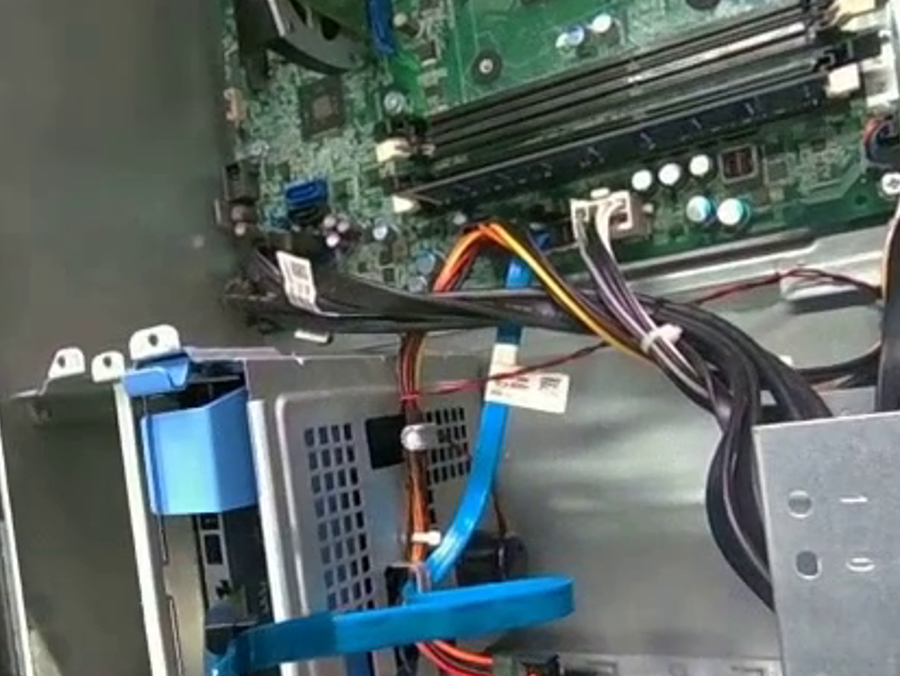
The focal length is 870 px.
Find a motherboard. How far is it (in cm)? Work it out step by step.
Location: (454, 57)
Edges: (227, 87), (896, 87)
Size in pixels = 896 - 227 = 669 px
True size ~ 25.2 cm
Distance from the camera = focal length * true size / size in pixels = 870 * 25.2 / 669 = 32.8 cm
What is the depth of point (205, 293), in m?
0.353
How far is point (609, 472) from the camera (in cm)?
32.1
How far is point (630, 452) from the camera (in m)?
0.315
